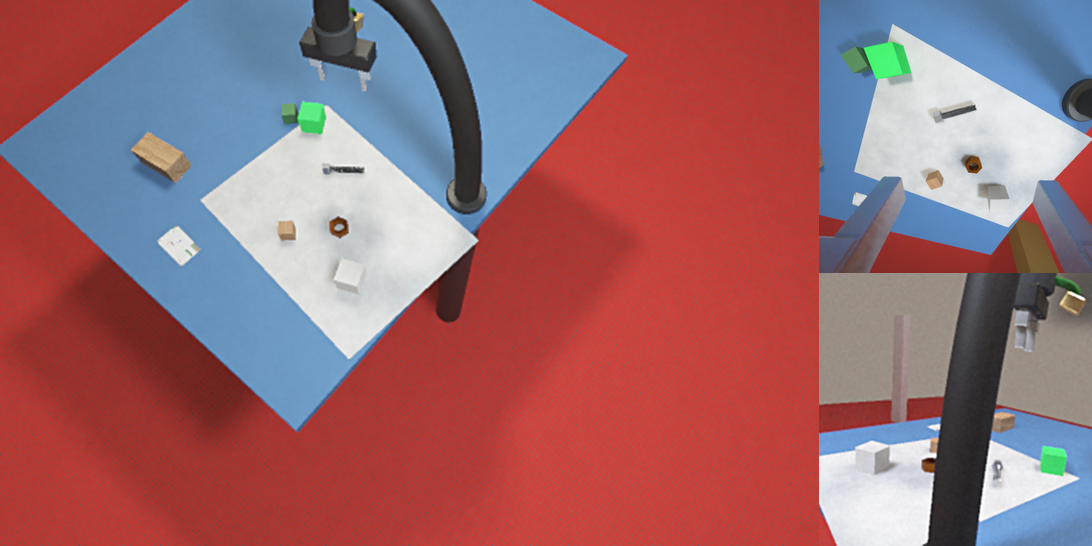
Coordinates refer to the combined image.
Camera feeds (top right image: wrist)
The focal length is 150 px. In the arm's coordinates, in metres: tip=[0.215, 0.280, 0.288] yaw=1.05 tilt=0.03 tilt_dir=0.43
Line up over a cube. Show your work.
Cube: pixel (856, 60)
Spot straight below the gripper: (967, 98)
Gap right in the picture ≈ -0.201 m
Gap up in the picture ≈ 0.070 m
Picture right, in the arm's axes = (cos(yaw), sin(yaw)) = (cos(1.05), sin(1.05)) = (0.498, 0.867)
Picture up, in the arm's axes = (-sin(yaw), cos(yaw)) = (-0.867, 0.498)
Move = gap right * picture right + gap up * picture up = -0.201 * (0.498, 0.867) + 0.070 * (-0.867, 0.498) = (-0.161, -0.139) m
New position = tip + move = (0.215, 0.280) + (-0.161, -0.139) = (0.054, 0.141) m
Distance to move = sqrt((-0.161)^2 + (-0.139)^2) = 0.213 m
Already lined up (within 0.02 m)? 0.213 >= 0.02, so no
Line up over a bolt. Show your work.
Bolt: pixel (947, 114)
Spot straight below the gripper: (967, 98)
Gap right in the picture ≈ -0.042 m
Gap up in the picture ≈ -0.032 m
Picture right, in the arm's axes = (cos(yaw), sin(yaw)) = (cos(1.05), sin(1.05)) = (0.498, 0.867)
Picture up, in the arm's axes = (-sin(yaw), cos(yaw)) = (-0.867, 0.498)
Move = gap right * picture right + gap up * picture up = -0.042 * (0.498, 0.867) + (-0.032) * (-0.867, 0.498) = (0.007, -0.052) m
New position = tip + move = (0.215, 0.280) + (0.007, -0.052) = (0.222, 0.228) m
Distance to move = sqrt(0.007^2 + (-0.052)^2) = 0.052 m
Already lined up (within 0.02 m)? 0.052 >= 0.02, so no
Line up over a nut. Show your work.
Nut: pixel (973, 168)
Spot straight below the gripper: (967, 98)
Gap right in the picture ≈ 0.018 m
Gap up in the picture ≈ -0.181 m
Picture right, in the arm's axes = (cos(yaw), sin(yaw)) = (cos(1.05), sin(1.05)) = (0.498, 0.867)
Picture up, in the arm's axes = (-sin(yaw), cos(yaw)) = (-0.867, 0.498)
Move = gap right * picture right + gap up * picture up = 0.018 * (0.498, 0.867) + (-0.181) * (-0.867, 0.498) = (0.166, -0.075) m
New position = tip + move = (0.215, 0.280) + (0.166, -0.075) = (0.381, 0.205) m
Distance to move = sqrt(0.166^2 + (-0.075)^2) = 0.182 m
Already lined up (within 0.02 m)? 0.182 >= 0.02, so no
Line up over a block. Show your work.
Block: pixel (887, 60)
Spot straight below the gripper: (967, 98)
Gap right in the picture ≈ -0.136 m
Gap up in the picture ≈ 0.072 m
Picture right, in the arm's axes = (cos(yaw), sin(yaw)) = (cos(1.05), sin(1.05)) = (0.498, 0.867)
Picture up, in the arm's axes = (-sin(yaw), cos(yaw)) = (-0.867, 0.498)
Move = gap right * picture right + gap up * picture up = -0.136 * (0.498, 0.867) + 0.072 * (-0.867, 0.498) = (-0.130, -0.082) m
New position = tip + move = (0.215, 0.280) + (-0.130, -0.082) = (0.085, 0.198) m
Distance to move = sqrt((-0.130)^2 + (-0.082)^2) = 0.154 m
Already lined up (within 0.02 m)? 0.154 >= 0.02, so no
